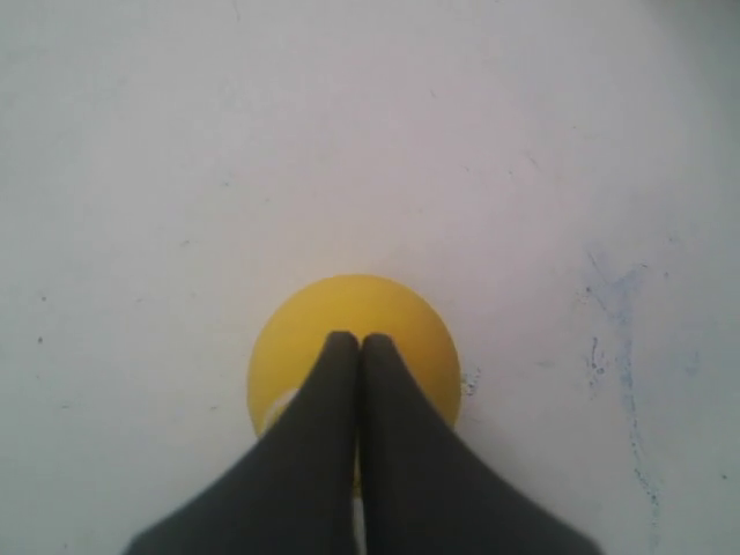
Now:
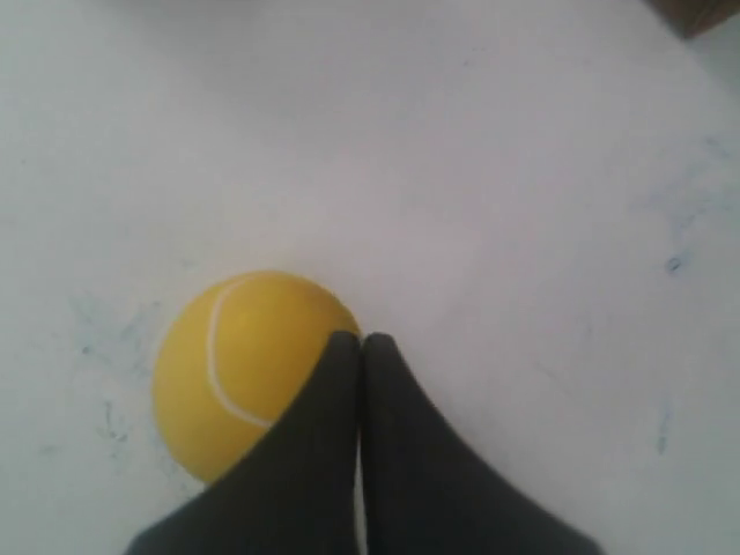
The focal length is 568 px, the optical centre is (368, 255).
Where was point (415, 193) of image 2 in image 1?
out of view
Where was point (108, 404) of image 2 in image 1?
[595, 339]
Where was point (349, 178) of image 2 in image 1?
out of view
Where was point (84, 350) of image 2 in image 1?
[584, 290]
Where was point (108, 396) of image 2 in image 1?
[596, 332]
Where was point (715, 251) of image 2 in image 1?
out of view
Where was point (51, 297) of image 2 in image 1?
[566, 239]
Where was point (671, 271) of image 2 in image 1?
out of view
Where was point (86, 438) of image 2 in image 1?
[574, 362]
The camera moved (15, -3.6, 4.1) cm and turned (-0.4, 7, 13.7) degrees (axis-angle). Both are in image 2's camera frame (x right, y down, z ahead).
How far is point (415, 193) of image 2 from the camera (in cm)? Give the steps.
In image 1: out of view, so can't triangulate
Depth by eye ≈ 21.4 cm
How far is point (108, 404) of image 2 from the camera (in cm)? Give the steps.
In image 1: (595, 339)
Lens distortion: small
With the camera's turn undone = (595, 339) rotated by (0.4, -7, -13.7) degrees = (531, 286)
Parallax in x = 531 − 108 = 423 px
Pixels from centre = 531 − 368 = 163 px
Depth = (focal length × move right − pixels from centre × move ahead) ÷ parallax = (568 × 15 − 163 × 4.1) ÷ 423 = (8520 − 668.3) ÷ 423 = 7851.7 ÷ 423 = 18.6 cm
